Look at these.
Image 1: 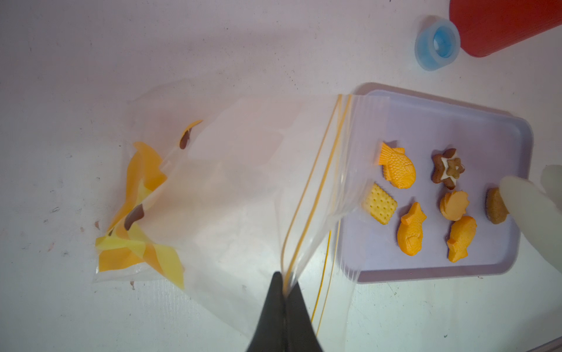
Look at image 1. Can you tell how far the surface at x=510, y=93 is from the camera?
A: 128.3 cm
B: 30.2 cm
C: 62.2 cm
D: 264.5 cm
B: 30.2 cm
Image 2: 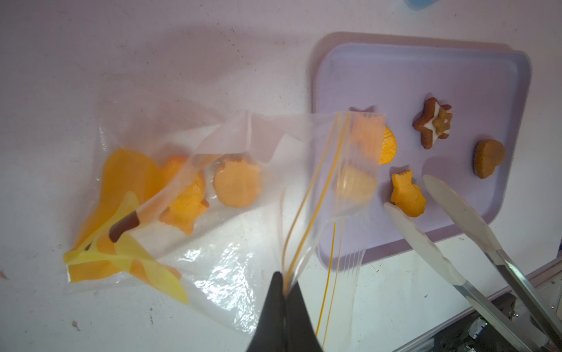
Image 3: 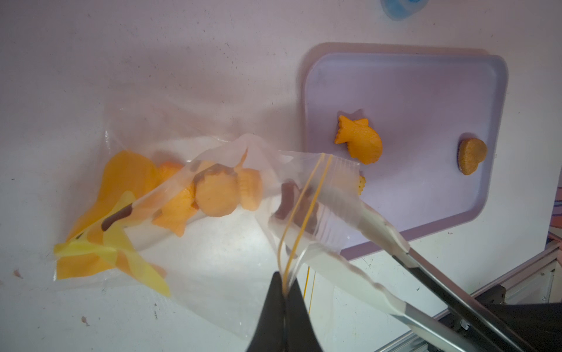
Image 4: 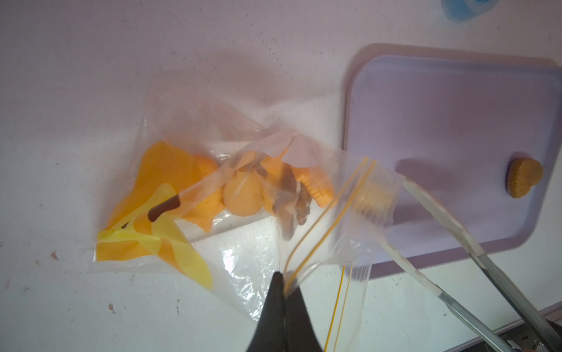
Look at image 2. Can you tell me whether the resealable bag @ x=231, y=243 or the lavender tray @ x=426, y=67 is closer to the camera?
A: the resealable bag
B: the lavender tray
A: the resealable bag
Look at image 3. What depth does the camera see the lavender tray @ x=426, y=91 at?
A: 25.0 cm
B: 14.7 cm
A: 25.0 cm
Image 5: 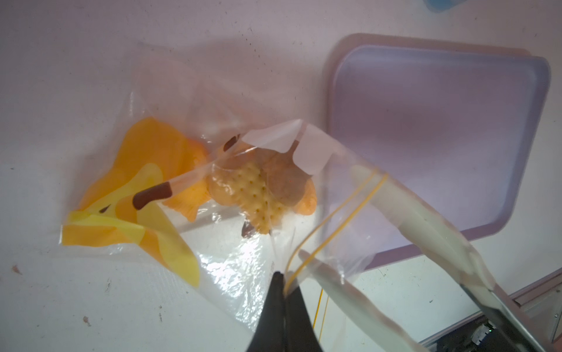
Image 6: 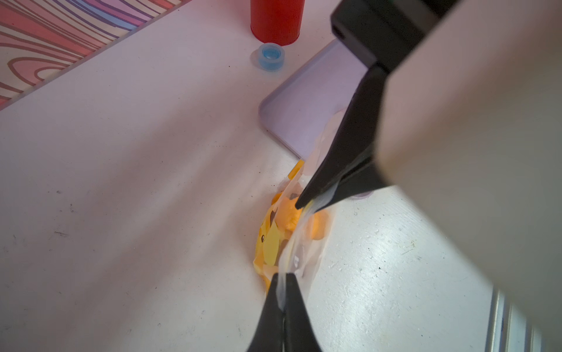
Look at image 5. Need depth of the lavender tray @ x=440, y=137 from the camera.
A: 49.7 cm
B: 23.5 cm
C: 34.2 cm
B: 23.5 cm
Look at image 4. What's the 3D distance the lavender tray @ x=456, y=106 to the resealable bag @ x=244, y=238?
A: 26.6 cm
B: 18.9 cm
A: 26.6 cm
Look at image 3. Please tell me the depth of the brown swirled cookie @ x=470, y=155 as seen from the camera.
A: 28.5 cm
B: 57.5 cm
A: 28.5 cm
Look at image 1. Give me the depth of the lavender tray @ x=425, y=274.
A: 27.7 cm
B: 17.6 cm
A: 27.7 cm
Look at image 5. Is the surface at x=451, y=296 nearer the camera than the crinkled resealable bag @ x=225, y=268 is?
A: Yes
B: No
B: No
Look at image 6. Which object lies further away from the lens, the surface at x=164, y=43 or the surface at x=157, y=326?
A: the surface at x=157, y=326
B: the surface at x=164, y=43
B: the surface at x=164, y=43
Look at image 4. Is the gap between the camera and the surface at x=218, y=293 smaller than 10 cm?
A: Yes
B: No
B: No
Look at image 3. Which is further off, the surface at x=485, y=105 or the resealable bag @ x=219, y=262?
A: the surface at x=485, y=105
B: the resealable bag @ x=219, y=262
A: the surface at x=485, y=105
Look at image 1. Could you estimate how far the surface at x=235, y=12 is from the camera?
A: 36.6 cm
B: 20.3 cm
B: 20.3 cm
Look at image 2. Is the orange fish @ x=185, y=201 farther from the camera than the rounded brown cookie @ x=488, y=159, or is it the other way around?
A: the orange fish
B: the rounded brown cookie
B: the rounded brown cookie
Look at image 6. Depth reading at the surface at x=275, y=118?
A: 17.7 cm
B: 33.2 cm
B: 33.2 cm
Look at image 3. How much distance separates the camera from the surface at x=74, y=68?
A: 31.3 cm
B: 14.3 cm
B: 14.3 cm
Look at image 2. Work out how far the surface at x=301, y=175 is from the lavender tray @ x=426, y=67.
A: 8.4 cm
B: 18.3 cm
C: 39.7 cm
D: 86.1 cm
B: 18.3 cm
